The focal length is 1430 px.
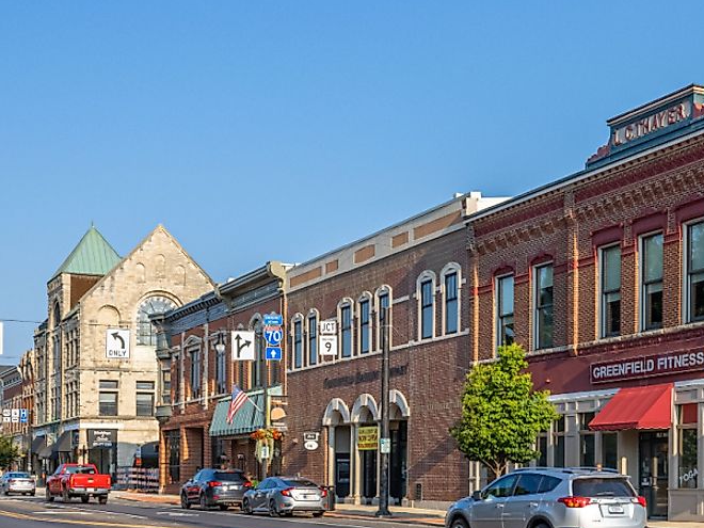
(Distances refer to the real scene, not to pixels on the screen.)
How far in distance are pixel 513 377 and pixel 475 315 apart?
327 inches

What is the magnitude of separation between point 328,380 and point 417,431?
9.33 metres

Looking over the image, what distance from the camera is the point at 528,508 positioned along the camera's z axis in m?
24.0

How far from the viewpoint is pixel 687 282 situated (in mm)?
36838

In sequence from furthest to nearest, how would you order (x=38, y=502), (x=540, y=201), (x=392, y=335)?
(x=38, y=502) > (x=392, y=335) > (x=540, y=201)

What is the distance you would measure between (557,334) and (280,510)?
10900 mm

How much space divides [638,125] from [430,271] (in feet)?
42.2

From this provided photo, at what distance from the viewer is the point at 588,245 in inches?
1622

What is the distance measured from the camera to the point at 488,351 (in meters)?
46.5

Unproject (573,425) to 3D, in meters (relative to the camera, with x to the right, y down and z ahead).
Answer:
(6.38, 4.64, 41.21)

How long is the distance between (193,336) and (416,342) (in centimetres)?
3041

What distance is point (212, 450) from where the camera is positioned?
75804 millimetres

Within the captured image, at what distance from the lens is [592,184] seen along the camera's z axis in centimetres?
4054

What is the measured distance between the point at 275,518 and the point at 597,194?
14217mm

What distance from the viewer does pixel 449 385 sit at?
48834 mm

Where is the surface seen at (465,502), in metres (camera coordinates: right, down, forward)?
(2.05, 4.31, 25.84)

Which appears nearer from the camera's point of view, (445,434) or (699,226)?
(699,226)

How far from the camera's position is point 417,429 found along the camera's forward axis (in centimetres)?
5128

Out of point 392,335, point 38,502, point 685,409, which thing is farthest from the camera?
point 38,502

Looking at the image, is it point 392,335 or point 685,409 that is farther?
point 392,335

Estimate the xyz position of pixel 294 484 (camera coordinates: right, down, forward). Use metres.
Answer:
(-1.84, 7.14, 46.39)

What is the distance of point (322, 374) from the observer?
60642 mm
